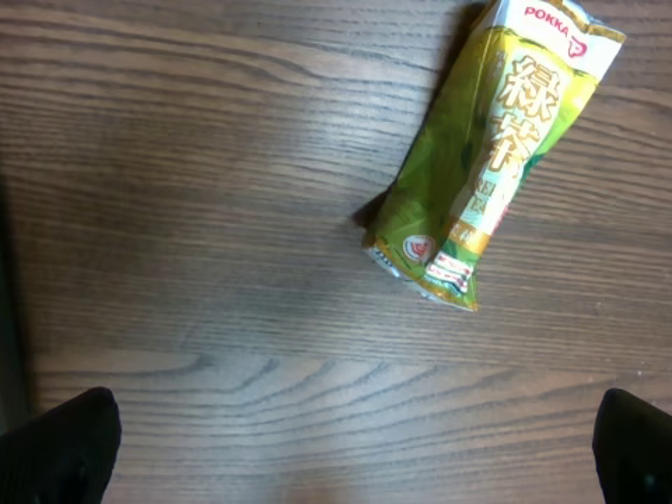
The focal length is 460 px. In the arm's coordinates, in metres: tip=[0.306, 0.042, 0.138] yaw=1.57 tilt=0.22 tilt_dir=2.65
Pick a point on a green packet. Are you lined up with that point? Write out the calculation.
Green packet: pixel (541, 49)
Spot straight below the gripper: (318, 244)
Offset right in the picture ~ 0.083 m
Offset up in the picture ~ 0.089 m
Picture right, in the arm's axes = (cos(yaw), sin(yaw)) = (cos(1.57), sin(1.57)) = (0.001, 1.000)
Picture up, in the arm's axes = (-sin(yaw), cos(yaw)) = (-1.000, 0.001)
Move = offset right * picture right + offset up * picture up = 0.083 * (0.001, 1.000) + 0.089 * (-1.000, 0.001) = (-0.089, 0.083) m
New position = tip + move = (0.306, 0.042) + (-0.089, 0.083) = (0.217, 0.125) m
Length of the move = sqrt((-0.089)**2 + 0.083**2) = 0.122 m
Lined up (within 0.02 m)? 0.122 >= 0.02, so no
